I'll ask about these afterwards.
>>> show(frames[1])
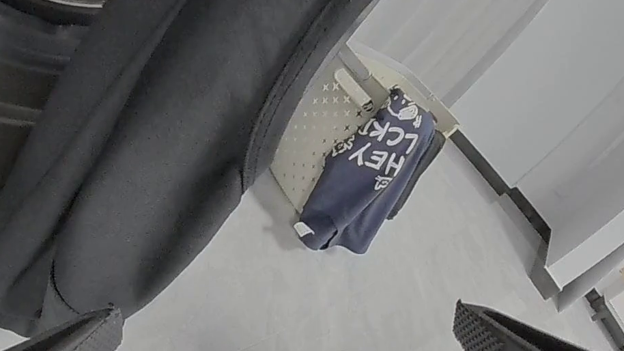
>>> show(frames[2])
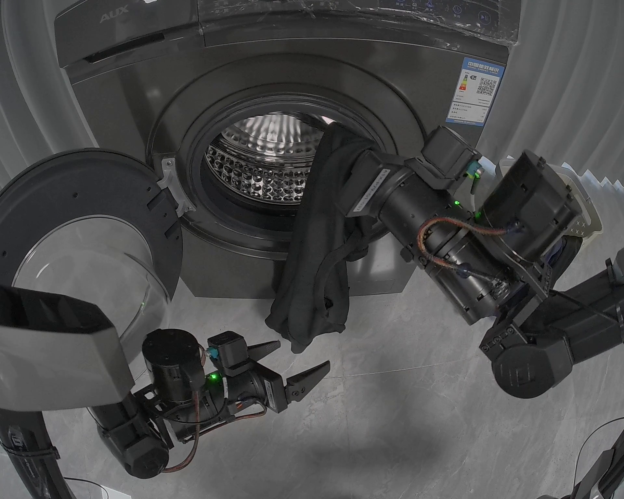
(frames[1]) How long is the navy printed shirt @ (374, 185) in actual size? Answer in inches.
approximately 13.0 inches
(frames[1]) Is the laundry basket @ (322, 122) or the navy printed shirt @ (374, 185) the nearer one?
the navy printed shirt
